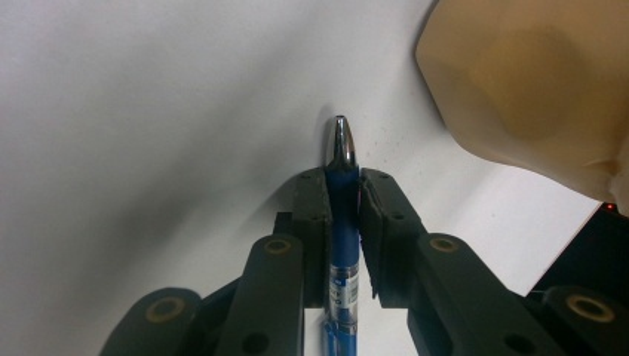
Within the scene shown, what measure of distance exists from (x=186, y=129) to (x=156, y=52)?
0.059 feet

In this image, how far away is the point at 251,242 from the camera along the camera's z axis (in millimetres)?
100

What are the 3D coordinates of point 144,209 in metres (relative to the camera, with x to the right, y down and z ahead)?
(-0.043, 0.008, 0.081)

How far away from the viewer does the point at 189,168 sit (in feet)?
0.269

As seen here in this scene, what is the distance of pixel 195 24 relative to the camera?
6.9cm

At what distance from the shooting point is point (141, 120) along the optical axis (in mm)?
72

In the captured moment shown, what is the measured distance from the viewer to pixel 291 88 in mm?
87

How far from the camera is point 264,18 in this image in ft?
0.248

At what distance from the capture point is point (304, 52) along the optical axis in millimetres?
84

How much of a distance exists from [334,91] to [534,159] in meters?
0.059

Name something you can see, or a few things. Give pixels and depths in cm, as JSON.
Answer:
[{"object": "white table", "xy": [147, 95], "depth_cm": 7.1}, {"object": "tan holder", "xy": [534, 82], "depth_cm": 7.4}, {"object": "blue pen", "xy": [341, 251], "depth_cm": 9.5}]

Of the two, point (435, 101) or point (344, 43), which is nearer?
point (344, 43)

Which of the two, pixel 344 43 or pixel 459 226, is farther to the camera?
pixel 459 226

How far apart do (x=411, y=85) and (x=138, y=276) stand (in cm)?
10.1

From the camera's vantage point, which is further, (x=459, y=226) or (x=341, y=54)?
(x=459, y=226)

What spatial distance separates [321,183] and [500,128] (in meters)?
0.053

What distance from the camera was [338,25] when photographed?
0.086 m

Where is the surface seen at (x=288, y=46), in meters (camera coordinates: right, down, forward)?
(-0.006, -0.033, 0.081)
